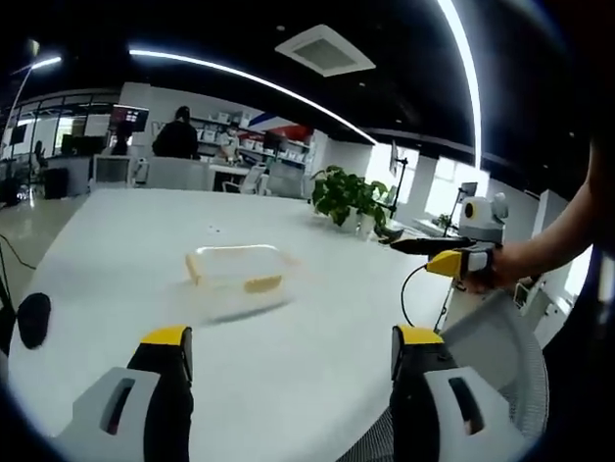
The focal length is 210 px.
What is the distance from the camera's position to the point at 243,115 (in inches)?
195.98

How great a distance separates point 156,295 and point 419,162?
6109 mm

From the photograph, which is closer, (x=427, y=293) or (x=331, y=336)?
(x=331, y=336)

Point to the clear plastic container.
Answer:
[236,270]

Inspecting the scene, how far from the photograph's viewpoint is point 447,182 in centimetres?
450.8

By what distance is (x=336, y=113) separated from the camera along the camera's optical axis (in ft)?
15.506

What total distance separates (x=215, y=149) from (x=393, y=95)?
4.270 meters

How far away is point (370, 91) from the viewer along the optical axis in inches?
122.90

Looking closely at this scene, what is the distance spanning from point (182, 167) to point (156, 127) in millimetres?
4295

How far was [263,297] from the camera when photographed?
35.4 cm

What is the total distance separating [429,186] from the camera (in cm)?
481.5

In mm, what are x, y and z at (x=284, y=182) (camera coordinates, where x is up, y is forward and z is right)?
(722, 3059, -345)

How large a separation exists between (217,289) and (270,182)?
109.10 inches

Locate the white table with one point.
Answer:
[121,249]

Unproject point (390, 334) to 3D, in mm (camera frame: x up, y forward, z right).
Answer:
(-191, 327, 154)

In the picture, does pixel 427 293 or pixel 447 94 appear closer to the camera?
pixel 427 293

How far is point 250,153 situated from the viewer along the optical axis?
200.86 inches

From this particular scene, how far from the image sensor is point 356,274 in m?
0.551

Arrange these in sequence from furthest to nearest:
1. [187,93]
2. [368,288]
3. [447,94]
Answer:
[187,93]
[447,94]
[368,288]

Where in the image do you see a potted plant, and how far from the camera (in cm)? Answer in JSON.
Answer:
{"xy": [345, 195], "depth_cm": 84.9}
